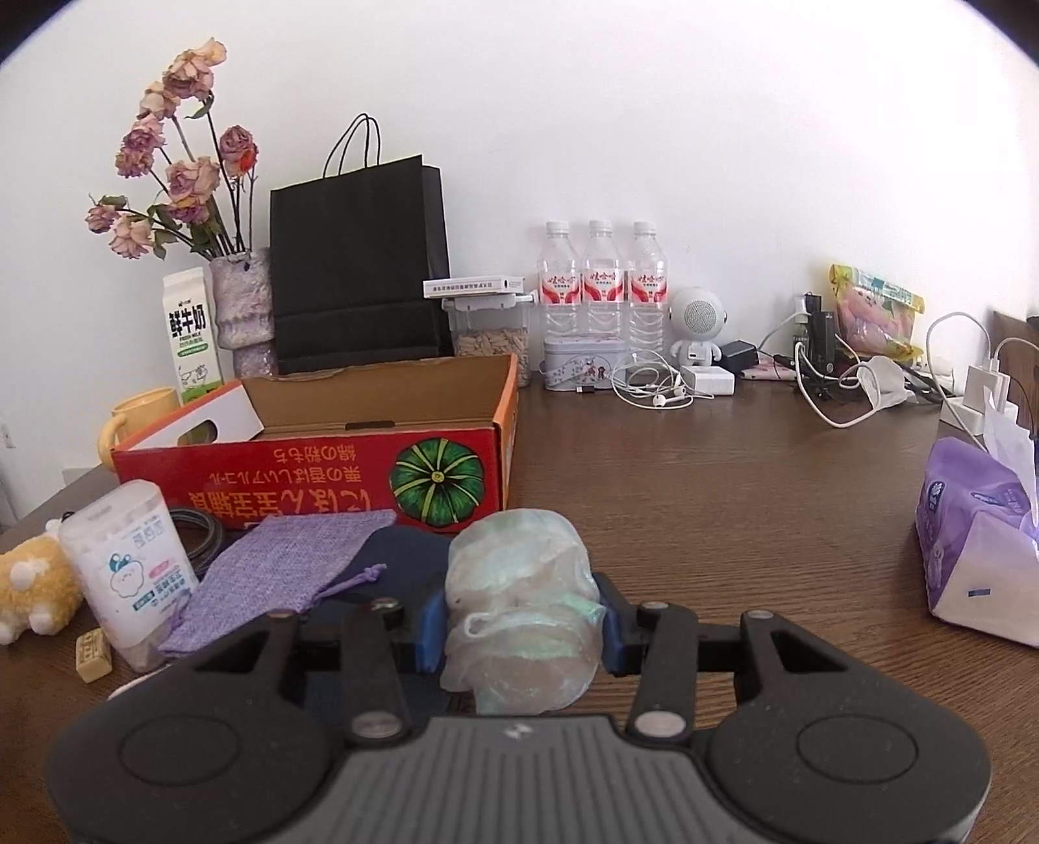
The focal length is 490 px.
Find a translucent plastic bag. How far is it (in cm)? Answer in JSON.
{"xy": [525, 640], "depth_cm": 10.3}
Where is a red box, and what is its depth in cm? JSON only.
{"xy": [416, 437], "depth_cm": 27.6}
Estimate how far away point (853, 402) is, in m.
0.544
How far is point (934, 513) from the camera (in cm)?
21.4
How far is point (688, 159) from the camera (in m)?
0.586
